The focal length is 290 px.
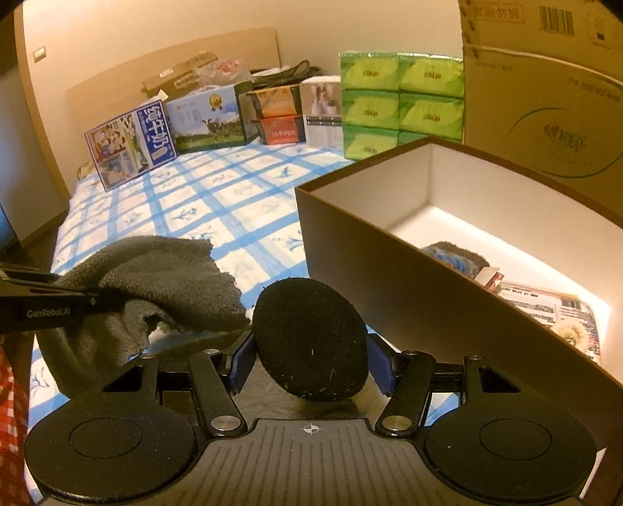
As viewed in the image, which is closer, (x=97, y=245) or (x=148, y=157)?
(x=97, y=245)

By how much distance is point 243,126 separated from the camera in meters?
0.797

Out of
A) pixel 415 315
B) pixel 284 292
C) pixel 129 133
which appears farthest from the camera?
pixel 129 133

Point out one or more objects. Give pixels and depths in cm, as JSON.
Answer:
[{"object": "grey-blue cloth", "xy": [453, 253], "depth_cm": 28.8}, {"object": "brown open box", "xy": [389, 280], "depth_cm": 21.8}]

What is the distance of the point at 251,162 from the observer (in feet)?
2.243

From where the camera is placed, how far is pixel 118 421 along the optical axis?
49 millimetres

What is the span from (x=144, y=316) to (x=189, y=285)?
43 millimetres

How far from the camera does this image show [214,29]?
4.026 ft

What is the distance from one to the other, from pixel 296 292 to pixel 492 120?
46.4 centimetres

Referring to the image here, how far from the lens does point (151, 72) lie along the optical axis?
116.3cm

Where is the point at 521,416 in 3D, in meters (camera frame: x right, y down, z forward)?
(0.051, 0.035, 0.050)

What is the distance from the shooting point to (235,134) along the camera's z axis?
32.01 inches

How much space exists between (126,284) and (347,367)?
174 mm

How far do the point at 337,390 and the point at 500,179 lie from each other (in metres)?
0.344

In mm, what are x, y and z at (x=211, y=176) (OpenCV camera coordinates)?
(-240, -224, 657)

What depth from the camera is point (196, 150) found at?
2.852 feet

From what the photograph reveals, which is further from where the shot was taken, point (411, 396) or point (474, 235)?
point (474, 235)

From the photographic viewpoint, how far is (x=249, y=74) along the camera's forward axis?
115.2 cm
